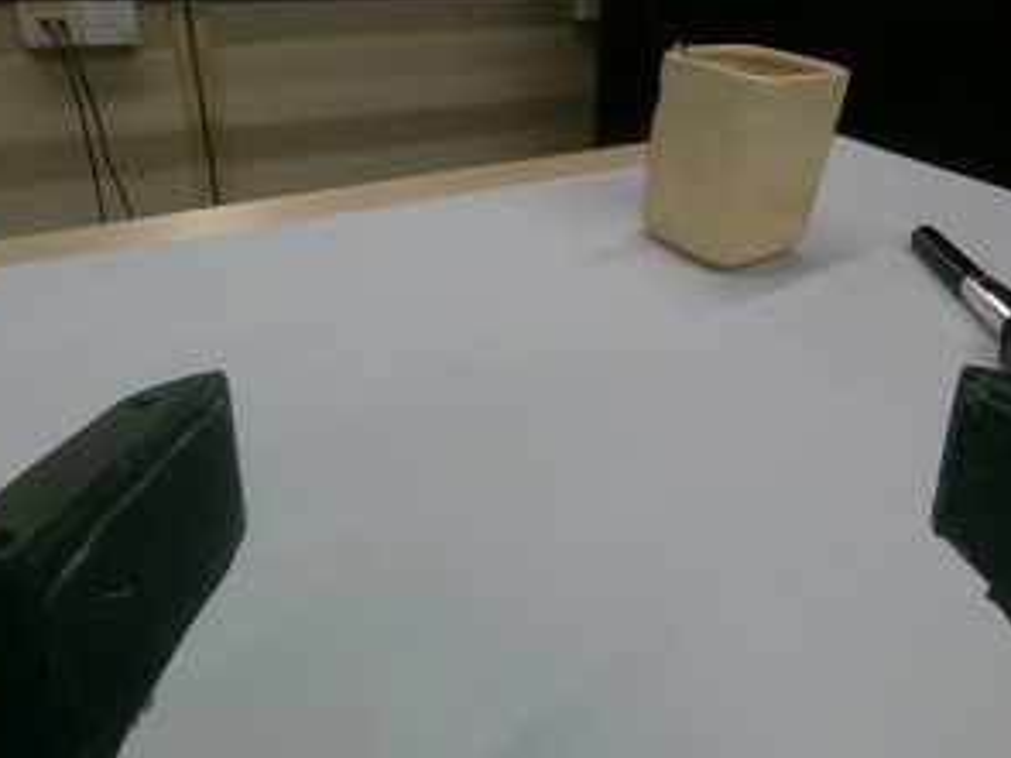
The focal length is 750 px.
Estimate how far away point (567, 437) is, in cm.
29.1
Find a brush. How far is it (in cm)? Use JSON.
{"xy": [999, 303], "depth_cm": 38.2}
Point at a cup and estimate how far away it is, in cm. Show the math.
Pixel: (738, 152)
Edges: (650, 134), (820, 177)
Size in the image = √((820 − 650)² + (177 − 134)²) = 175 px
Physical size ≈ 9.8 cm
Distance from the camera = focal length × physical size / size in the image = 750 × 9.8 / 175 = 42.0 cm
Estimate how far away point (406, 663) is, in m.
0.20
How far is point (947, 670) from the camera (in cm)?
21.1
